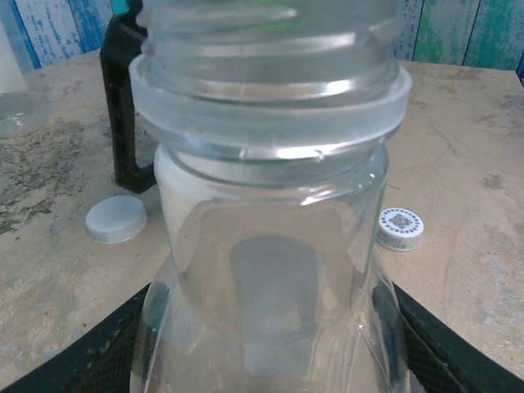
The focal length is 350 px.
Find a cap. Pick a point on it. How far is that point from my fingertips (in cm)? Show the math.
Where the fingertips would meet: at (269, 299), depth: about 9.5 cm
Cap: at (117, 219), depth: about 24.4 cm
Forward = object depth - fingertip depth = 24.4 - 9.5 = 14.9 cm
Right of the fingertips: about -10.4 cm
Down from the fingertips: about -0.4 cm
Total distance = sqrt(forward^2 + right^2 + down^2) = sqrt(14.9^2 + (-10.4)^2 + (-0.4)^2) = 18.2 cm
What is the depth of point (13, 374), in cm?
16.4
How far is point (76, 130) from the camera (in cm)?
37.9
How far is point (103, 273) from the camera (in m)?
0.214
